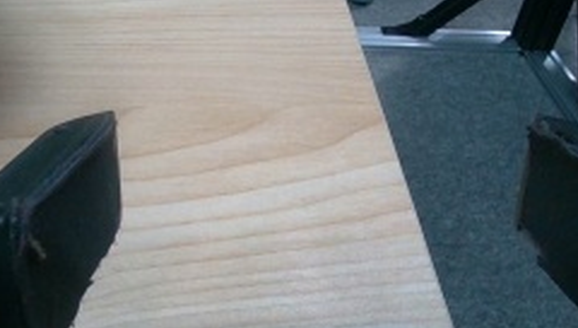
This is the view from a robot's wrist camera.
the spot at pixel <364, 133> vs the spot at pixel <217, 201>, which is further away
the spot at pixel <364, 133>
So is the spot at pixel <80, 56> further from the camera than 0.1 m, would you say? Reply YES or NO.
YES
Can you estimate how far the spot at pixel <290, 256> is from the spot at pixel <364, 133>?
0.060 m
